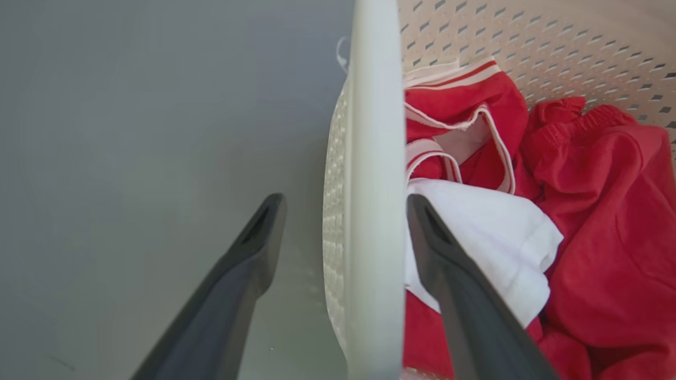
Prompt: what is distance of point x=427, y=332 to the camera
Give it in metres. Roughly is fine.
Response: 0.17 metres

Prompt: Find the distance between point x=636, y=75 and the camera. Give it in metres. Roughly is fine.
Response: 0.18 metres

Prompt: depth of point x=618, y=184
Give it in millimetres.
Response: 159 millimetres

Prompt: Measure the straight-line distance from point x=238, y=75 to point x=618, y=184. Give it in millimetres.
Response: 252 millimetres

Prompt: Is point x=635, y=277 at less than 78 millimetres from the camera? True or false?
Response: False

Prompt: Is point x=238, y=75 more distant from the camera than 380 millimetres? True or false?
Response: False

